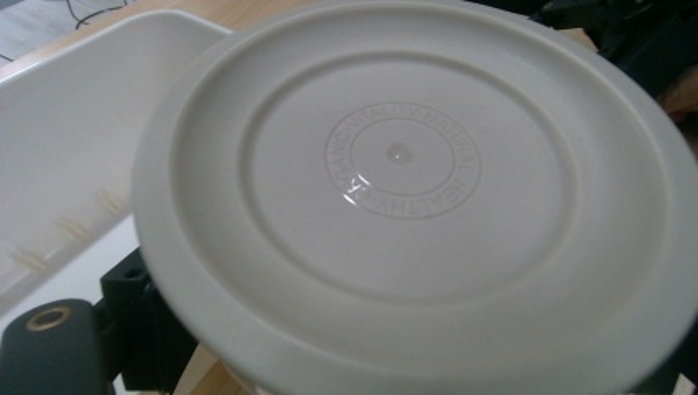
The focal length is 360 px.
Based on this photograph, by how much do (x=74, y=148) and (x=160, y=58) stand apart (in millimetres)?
69

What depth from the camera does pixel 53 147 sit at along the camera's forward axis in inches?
7.25

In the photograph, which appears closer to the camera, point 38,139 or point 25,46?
point 38,139

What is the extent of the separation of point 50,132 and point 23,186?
31 mm

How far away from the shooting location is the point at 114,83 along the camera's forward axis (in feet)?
0.640

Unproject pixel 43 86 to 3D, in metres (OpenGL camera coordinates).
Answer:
(-0.148, 0.054, -0.172)

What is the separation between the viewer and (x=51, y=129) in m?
0.181

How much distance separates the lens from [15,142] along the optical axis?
0.562 ft

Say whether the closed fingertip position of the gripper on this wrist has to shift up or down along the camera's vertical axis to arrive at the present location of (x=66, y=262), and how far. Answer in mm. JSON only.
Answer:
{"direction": "down", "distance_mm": 30}

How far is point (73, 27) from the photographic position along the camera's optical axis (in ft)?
5.146

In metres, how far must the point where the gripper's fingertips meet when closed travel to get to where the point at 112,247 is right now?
0.182

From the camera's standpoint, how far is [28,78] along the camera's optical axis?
166mm

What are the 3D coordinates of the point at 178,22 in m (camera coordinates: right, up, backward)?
(-0.093, 0.096, -0.193)

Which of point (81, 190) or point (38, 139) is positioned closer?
point (38, 139)

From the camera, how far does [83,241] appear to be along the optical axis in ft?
0.694

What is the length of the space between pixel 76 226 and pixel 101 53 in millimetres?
100

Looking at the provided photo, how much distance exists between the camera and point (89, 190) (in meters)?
0.207

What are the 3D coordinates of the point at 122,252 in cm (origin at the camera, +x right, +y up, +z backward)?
(-13.4, -3.2, -21.0)

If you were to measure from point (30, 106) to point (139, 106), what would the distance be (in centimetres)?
5.1

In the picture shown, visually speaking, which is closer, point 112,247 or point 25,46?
point 112,247

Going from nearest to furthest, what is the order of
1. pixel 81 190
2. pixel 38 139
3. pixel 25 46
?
pixel 38 139 < pixel 81 190 < pixel 25 46

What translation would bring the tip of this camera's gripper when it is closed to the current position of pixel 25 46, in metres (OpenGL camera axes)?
(-1.380, 0.647, -1.392)

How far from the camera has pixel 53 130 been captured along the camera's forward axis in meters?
0.181

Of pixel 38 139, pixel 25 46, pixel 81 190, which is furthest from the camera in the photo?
pixel 25 46

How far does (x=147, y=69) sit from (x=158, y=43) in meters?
0.017

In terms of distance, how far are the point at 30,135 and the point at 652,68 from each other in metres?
0.310
